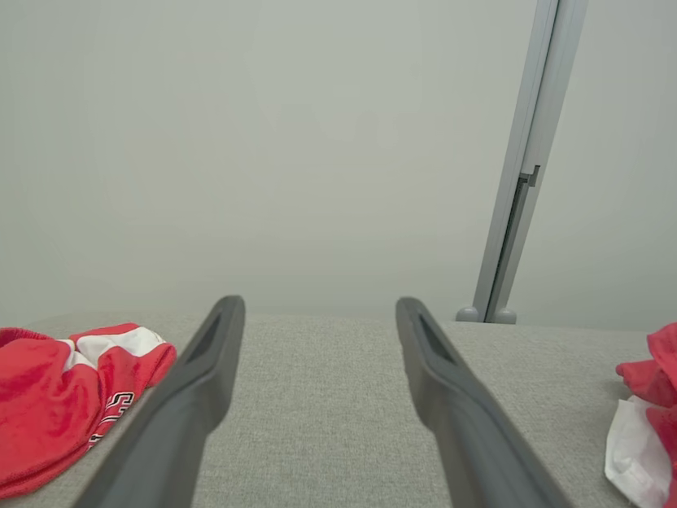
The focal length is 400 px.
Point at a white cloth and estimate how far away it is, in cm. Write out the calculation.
Pixel: (638, 466)
Edge pixels: (605, 457), (668, 457)
Apparent size = 668 - 605 = 63 px
Physical size ~ 4.1 cm
Distance = focal length * physical size / apparent size = 400 * 4.1 / 63 = 26.0 cm
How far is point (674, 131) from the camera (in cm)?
60.1
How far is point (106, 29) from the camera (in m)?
0.57
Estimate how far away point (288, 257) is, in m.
0.71
